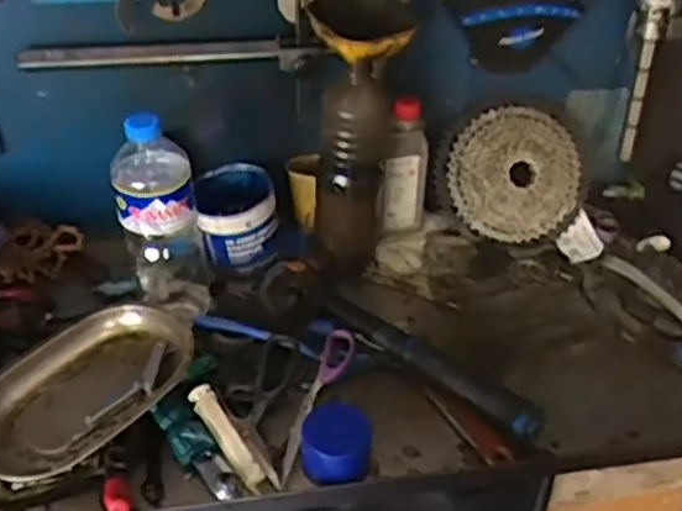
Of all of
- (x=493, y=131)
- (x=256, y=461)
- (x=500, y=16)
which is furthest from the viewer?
(x=493, y=131)

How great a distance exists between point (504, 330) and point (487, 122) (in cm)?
25.9

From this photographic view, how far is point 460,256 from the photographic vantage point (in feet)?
3.13

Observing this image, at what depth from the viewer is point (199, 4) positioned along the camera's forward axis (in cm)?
82.6

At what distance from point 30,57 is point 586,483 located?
0.74 metres

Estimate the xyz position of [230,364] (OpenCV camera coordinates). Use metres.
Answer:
(-0.112, 0.111, 0.797)

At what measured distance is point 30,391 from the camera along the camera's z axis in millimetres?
755

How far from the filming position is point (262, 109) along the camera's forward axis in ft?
2.97

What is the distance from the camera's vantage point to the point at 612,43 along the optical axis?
3.051 ft

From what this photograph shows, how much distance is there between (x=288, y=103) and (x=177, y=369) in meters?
0.34

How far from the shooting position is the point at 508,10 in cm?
87.7

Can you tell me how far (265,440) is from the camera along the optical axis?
762 mm

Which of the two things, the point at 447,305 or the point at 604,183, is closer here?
the point at 447,305

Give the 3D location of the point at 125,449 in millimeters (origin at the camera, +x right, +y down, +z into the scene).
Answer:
(-201, 182, 732)

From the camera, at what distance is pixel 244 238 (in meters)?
0.91

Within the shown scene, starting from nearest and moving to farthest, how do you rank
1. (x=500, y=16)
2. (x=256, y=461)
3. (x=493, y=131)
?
1. (x=256, y=461)
2. (x=500, y=16)
3. (x=493, y=131)

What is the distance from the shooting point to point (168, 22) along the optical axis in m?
0.83

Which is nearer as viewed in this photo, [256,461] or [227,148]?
[256,461]

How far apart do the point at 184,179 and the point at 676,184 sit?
0.62 metres

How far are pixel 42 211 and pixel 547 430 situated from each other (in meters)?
0.65

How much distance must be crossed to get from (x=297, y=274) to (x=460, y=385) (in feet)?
0.73

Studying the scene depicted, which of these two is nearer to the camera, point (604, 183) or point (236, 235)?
point (236, 235)

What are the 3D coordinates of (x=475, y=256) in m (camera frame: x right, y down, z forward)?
(0.162, 0.001, 0.962)
